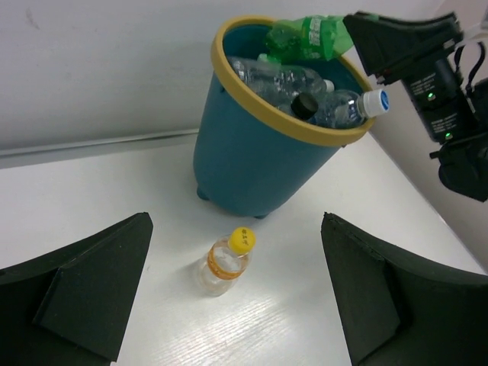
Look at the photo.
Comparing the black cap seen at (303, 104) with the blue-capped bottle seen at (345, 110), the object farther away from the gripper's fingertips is the blue-capped bottle.
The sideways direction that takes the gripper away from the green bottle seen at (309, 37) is left.
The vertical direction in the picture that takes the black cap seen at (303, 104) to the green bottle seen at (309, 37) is up.
